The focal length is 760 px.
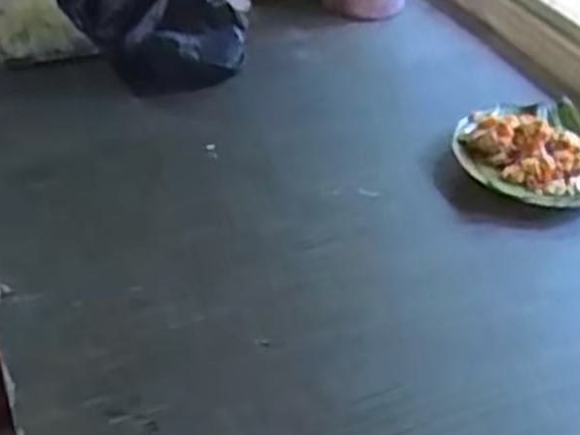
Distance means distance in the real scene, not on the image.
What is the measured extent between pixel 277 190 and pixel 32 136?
29.8cm

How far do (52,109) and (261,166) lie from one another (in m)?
0.272

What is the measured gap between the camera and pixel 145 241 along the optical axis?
78.1 centimetres

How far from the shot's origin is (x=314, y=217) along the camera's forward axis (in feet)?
2.647

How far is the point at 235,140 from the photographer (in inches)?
35.12

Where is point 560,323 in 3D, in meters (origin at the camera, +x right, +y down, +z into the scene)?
(0.252, 0.099, 0.722)

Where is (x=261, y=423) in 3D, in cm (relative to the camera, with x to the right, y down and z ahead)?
(-2.4, 16.9, 61.3)

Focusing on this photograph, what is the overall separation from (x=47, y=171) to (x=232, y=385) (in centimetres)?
36.0

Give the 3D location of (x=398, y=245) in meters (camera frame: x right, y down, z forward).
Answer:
(0.110, 0.029, 0.782)

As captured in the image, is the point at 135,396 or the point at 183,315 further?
the point at 183,315

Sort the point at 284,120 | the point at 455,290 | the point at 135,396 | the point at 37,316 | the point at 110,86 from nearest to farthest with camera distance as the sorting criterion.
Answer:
1. the point at 135,396
2. the point at 37,316
3. the point at 455,290
4. the point at 284,120
5. the point at 110,86

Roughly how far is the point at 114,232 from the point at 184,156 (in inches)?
4.85

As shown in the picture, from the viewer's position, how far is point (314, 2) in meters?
1.150

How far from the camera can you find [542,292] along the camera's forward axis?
29.63 inches

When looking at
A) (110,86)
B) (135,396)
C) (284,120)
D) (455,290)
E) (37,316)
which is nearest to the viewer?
(135,396)

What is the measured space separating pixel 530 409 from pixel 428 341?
0.342 ft

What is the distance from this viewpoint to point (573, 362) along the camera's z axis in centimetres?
69.0

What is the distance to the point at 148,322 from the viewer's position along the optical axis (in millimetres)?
690

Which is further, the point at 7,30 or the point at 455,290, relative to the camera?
the point at 7,30

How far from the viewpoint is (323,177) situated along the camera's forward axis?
2.907 feet

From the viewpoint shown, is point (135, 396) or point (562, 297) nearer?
point (135, 396)

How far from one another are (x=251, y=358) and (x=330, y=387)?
73 mm

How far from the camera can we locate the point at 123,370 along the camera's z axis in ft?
2.068
